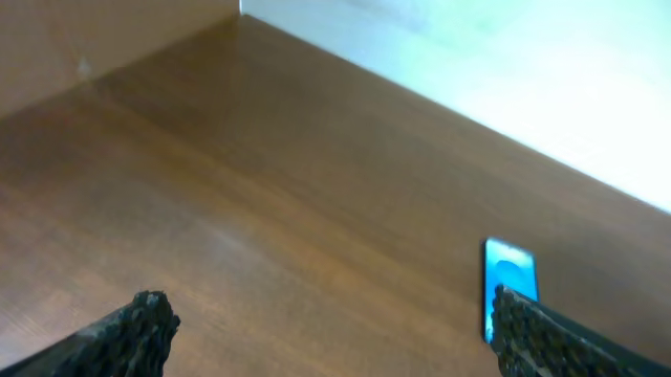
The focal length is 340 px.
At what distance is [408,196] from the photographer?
1.729ft

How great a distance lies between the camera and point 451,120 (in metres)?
0.693

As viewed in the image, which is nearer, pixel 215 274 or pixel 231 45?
pixel 215 274

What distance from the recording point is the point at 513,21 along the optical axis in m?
0.582

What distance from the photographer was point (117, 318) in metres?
0.074

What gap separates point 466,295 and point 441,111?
0.408 m

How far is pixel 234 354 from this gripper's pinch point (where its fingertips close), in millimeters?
287

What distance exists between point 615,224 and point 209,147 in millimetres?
704

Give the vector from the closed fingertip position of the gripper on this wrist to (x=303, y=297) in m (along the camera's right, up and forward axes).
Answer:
(-0.036, -0.089, 0.289)

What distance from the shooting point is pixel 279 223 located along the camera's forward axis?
440mm

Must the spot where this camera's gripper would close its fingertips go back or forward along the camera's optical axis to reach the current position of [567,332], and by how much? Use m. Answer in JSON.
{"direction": "back", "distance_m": 0.026}

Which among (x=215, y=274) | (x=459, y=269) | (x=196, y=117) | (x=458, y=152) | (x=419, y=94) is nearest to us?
(x=215, y=274)

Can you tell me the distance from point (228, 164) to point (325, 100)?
24.4 centimetres

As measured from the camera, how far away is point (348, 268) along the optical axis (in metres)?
0.421

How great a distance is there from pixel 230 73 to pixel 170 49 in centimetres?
12.3

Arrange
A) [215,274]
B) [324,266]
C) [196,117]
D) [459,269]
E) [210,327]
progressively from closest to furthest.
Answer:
1. [210,327]
2. [215,274]
3. [324,266]
4. [459,269]
5. [196,117]

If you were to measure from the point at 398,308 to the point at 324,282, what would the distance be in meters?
0.094

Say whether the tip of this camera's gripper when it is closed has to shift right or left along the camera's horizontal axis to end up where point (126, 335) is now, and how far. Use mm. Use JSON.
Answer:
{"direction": "left", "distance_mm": 46}

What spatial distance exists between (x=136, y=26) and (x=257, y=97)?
232 mm

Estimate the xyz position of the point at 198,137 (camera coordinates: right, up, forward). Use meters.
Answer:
(-0.204, 0.076, 0.504)

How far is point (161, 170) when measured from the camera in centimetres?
45.0

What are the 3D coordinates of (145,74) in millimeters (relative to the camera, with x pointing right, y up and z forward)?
(-320, 192, 566)

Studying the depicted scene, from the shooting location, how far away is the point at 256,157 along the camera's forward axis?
1.658 ft

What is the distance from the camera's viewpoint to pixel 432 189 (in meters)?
0.550

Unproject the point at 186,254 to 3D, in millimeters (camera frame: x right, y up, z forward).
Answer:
(-170, -75, 384)

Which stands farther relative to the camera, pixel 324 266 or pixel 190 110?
pixel 190 110

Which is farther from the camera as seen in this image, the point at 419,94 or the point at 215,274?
the point at 419,94
